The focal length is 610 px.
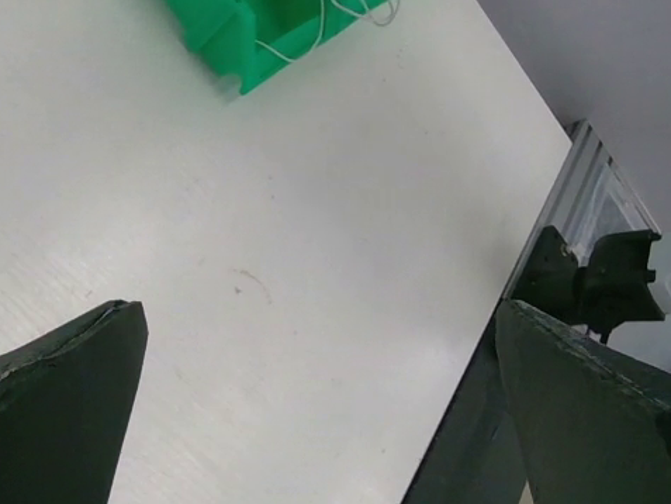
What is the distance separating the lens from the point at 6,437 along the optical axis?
0.086 meters

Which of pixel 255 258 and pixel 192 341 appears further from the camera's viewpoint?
pixel 255 258

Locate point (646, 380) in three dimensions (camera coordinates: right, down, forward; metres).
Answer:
(0.048, 0.020, 0.094)

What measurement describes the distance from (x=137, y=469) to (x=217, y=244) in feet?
0.544

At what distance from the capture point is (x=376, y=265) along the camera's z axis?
1.825ft

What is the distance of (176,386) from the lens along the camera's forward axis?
1.386 feet

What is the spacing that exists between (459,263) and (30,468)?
0.562m

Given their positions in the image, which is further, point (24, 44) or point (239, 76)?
point (239, 76)

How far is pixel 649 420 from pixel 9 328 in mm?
372

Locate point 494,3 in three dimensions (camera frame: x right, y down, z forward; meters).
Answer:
(0.206, -0.322, 0.786)

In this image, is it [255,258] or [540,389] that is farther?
[255,258]

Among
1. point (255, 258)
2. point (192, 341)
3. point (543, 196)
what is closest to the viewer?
point (192, 341)

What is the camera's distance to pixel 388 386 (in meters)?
0.541

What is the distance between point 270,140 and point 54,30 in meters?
0.180

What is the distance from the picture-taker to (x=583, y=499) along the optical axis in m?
0.101

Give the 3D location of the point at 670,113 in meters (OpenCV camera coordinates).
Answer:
(0.432, -0.179, 0.785)

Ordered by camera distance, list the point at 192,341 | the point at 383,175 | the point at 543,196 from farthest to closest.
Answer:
the point at 543,196
the point at 383,175
the point at 192,341

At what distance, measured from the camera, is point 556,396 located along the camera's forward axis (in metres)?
0.112

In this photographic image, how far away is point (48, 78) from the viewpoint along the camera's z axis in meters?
0.405

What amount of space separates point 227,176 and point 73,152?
0.380 ft

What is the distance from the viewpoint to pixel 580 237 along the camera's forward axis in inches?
30.69

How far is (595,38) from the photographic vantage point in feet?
2.488

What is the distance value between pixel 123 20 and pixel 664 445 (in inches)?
18.26
